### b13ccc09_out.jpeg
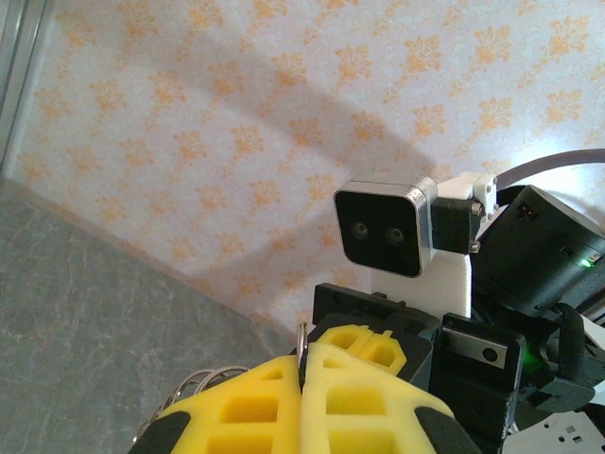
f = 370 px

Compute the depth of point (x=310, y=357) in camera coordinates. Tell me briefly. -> I'd estimate 8.5 cm.
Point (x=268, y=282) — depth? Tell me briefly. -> Roughly 72.1 cm from the viewpoint.
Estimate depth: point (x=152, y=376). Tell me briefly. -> I'd estimate 51.1 cm.
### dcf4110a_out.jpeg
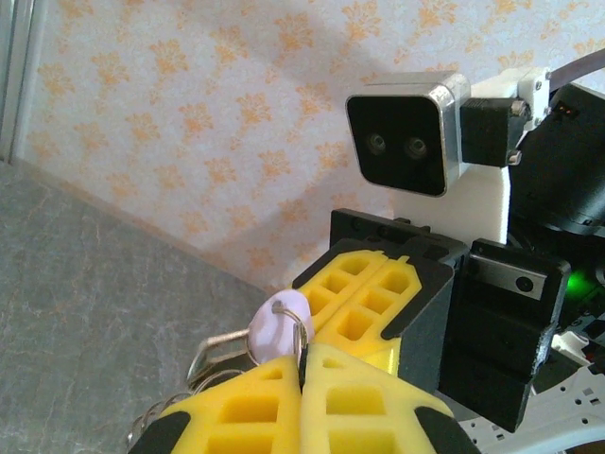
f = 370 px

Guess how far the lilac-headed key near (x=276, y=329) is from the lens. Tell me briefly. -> Somewhere near 10.4 cm.
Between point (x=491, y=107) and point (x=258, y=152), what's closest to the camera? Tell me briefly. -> Should be point (x=491, y=107).
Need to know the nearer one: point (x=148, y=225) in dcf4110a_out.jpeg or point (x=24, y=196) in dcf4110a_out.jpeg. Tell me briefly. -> Point (x=24, y=196) in dcf4110a_out.jpeg is in front.
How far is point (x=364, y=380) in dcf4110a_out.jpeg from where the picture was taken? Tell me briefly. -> I'd say 7.4 cm.
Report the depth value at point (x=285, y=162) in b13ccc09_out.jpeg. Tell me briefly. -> It's about 60.3 cm away.
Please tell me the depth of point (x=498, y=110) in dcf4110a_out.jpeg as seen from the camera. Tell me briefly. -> Looks like 12.3 cm.
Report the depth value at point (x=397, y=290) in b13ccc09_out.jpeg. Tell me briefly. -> Somewhere near 19.3 cm.
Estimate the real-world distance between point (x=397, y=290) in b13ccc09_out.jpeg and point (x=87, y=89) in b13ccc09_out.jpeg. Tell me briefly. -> About 58.5 cm, straight-line.
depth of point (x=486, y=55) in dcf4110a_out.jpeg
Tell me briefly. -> The depth is 50.4 cm.
